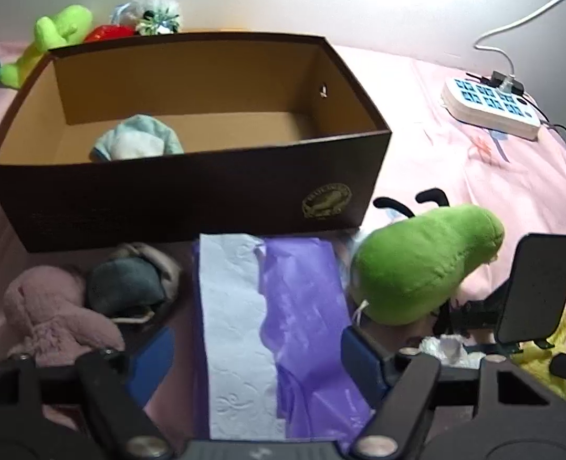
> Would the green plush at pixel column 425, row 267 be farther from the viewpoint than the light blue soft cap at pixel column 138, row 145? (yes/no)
no
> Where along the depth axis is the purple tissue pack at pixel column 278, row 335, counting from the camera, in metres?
around 0.217 metres
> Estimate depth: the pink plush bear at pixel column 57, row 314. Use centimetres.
around 23.1 centimetres
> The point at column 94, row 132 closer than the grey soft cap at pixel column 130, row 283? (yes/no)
no
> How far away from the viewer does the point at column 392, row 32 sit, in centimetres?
around 64.0 centimetres
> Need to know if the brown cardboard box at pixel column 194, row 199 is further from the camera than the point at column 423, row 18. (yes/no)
no
